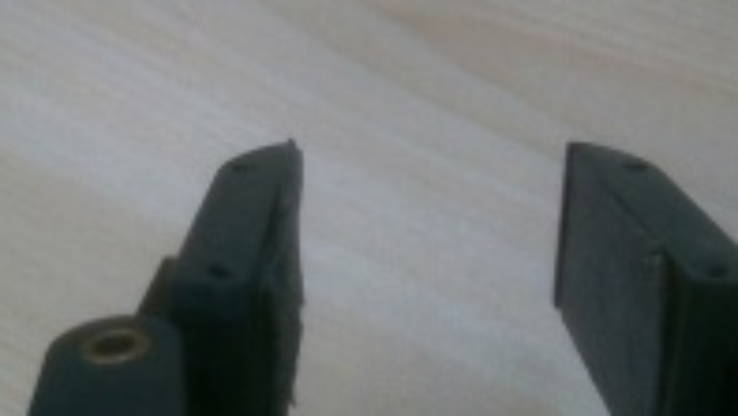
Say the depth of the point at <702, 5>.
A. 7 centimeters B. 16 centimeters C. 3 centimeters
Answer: B
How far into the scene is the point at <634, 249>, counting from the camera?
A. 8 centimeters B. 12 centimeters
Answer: A
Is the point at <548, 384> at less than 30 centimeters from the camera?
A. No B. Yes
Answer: B
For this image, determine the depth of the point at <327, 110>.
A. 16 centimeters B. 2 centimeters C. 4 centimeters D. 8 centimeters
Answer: A
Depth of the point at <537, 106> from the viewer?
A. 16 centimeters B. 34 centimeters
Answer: A
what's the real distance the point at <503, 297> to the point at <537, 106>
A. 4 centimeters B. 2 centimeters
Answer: A
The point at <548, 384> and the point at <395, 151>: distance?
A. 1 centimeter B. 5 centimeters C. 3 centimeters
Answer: B
